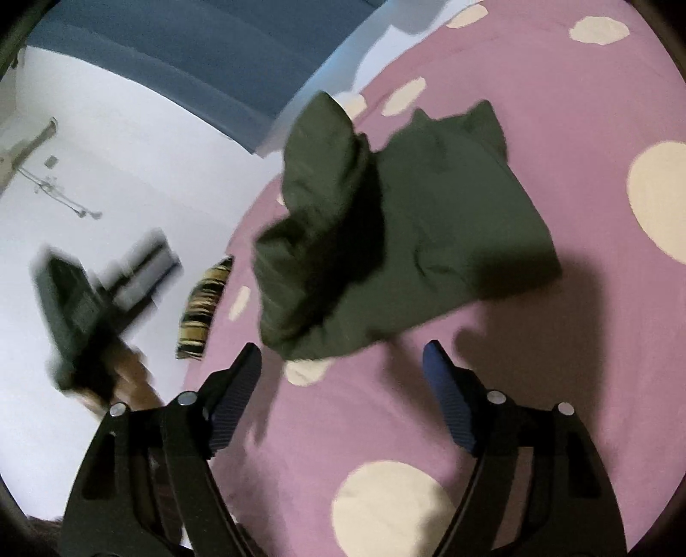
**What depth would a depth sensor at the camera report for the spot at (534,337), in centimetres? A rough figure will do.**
12 centimeters

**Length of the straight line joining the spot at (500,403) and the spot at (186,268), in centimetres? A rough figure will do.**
140 centimeters

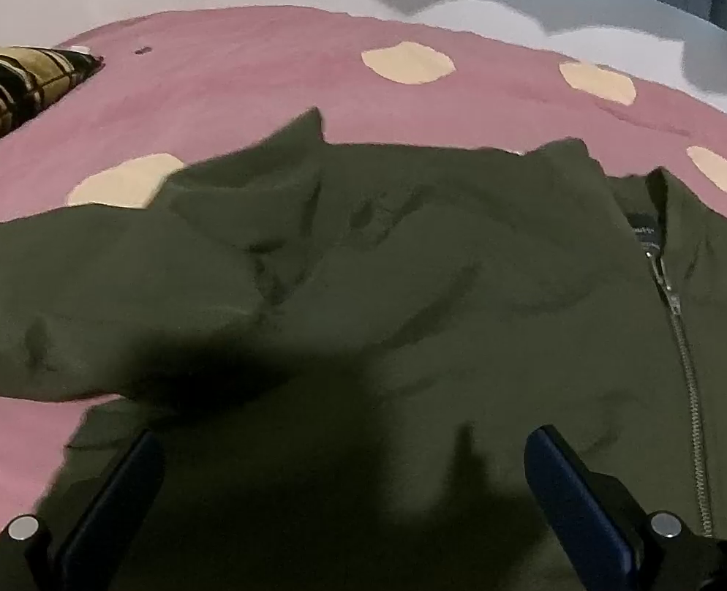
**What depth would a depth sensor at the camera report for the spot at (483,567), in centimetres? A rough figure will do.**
13 centimeters

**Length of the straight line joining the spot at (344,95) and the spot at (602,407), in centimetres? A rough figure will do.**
34 centimeters

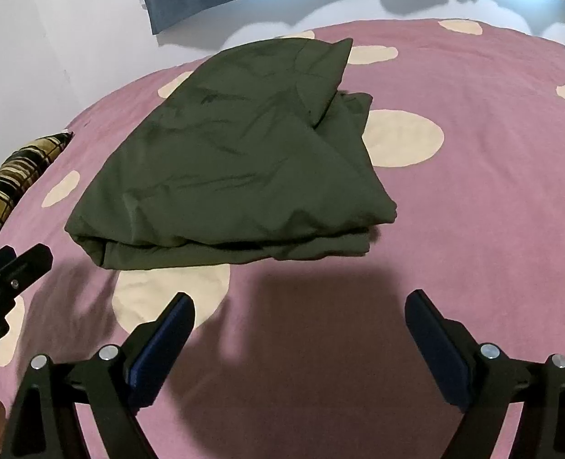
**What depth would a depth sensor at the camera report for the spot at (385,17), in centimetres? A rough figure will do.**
63 centimeters

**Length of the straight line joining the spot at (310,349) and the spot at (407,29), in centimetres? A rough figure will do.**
56 centimeters

